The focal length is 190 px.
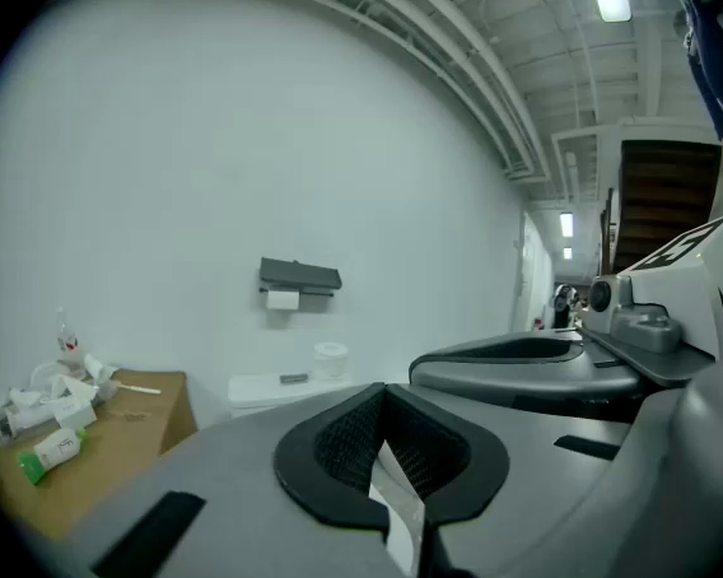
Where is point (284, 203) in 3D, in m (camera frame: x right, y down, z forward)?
(-0.285, -0.313, 0.656)

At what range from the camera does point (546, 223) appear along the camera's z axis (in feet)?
9.109

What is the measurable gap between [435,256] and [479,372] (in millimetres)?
1166

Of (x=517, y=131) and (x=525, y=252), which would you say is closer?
(x=517, y=131)

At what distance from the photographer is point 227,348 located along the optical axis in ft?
2.015

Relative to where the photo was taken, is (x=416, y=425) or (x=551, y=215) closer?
(x=416, y=425)

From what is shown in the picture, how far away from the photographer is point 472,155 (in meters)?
1.289

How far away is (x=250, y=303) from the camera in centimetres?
64.5

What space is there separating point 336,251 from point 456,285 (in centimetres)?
94.2

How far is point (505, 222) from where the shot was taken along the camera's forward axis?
1765mm

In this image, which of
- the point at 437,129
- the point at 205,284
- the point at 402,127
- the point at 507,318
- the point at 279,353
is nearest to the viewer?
the point at 205,284

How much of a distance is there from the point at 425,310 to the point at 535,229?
3.304m

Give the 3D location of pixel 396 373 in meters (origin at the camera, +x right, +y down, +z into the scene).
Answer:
(0.199, 0.499, 1.063)

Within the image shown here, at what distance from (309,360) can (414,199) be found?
3.173 ft

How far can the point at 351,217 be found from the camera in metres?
0.805

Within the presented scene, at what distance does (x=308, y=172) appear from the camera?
2.235ft

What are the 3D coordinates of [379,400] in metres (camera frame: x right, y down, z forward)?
(0.009, 0.063, 0.099)

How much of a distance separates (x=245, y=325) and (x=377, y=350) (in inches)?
24.68

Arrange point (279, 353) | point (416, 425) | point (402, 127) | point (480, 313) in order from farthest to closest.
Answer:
point (480, 313), point (402, 127), point (279, 353), point (416, 425)

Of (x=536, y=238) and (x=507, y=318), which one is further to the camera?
(x=536, y=238)

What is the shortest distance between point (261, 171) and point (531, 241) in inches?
146.02

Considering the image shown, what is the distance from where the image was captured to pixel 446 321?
1274 millimetres

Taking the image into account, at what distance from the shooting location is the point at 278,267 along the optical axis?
62.9 cm
